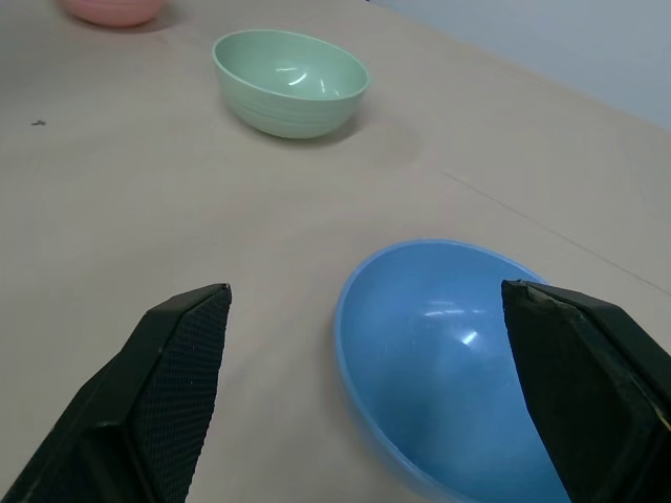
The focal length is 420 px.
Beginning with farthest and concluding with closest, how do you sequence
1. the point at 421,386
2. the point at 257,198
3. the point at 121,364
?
the point at 257,198
the point at 421,386
the point at 121,364

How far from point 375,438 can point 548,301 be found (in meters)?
0.093

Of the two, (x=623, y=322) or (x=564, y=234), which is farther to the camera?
(x=564, y=234)

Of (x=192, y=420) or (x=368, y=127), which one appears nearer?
(x=192, y=420)

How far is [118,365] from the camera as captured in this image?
64 mm

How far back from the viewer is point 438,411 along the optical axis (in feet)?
0.670

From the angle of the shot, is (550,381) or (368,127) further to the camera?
(368,127)

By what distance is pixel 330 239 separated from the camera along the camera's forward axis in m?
0.283

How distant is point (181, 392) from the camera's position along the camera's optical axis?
0.072 metres

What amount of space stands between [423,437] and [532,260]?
0.589 feet

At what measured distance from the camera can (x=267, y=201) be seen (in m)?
0.298

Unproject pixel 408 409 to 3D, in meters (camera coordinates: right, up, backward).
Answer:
(0.038, -0.077, -0.202)

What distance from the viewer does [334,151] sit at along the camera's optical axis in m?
0.358

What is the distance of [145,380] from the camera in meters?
0.061

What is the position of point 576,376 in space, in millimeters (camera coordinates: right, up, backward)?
(42, -21, -70)

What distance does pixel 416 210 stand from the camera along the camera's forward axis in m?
0.327

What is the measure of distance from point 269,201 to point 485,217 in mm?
176

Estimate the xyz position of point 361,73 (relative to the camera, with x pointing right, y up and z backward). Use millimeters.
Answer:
(27, 155, -360)

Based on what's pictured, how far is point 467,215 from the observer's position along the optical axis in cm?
33.5

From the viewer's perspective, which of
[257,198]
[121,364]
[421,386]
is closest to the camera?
[121,364]

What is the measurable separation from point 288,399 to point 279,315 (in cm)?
4.8

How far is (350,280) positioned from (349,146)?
7.81 inches

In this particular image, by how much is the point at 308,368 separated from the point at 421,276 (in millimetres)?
80
